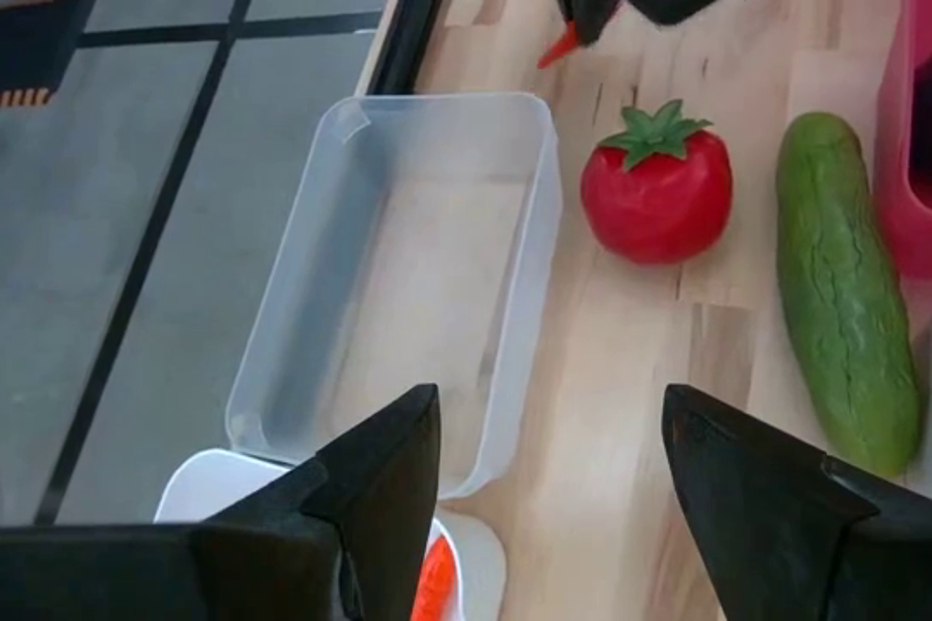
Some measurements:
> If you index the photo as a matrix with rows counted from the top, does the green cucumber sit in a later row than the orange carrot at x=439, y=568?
no
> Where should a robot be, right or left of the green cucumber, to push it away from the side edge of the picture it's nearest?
right
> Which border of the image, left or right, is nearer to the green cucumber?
right
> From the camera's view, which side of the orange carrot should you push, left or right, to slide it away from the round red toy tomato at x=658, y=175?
right
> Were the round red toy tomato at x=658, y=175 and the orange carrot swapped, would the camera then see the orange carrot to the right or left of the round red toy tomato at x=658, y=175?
right
